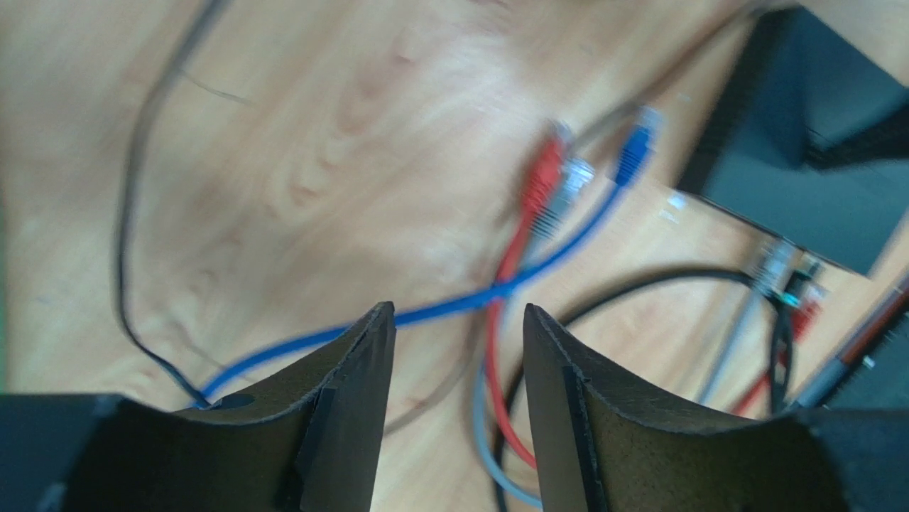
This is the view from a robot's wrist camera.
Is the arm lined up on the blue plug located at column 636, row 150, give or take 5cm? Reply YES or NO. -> NO
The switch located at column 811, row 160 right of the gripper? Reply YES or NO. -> YES
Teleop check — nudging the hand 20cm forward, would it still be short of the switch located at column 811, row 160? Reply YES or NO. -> NO
